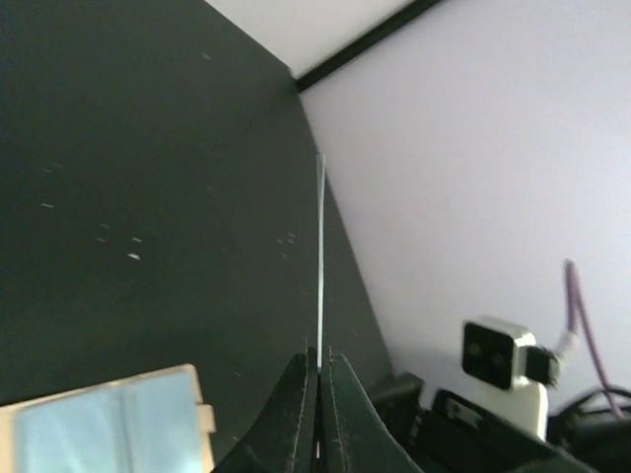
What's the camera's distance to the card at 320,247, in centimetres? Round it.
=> 67
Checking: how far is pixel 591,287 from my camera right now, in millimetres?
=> 637
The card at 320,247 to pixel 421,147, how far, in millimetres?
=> 316
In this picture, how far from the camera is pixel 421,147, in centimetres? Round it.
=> 79
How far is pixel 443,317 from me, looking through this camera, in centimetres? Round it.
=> 75
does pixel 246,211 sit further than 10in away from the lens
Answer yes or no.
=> yes
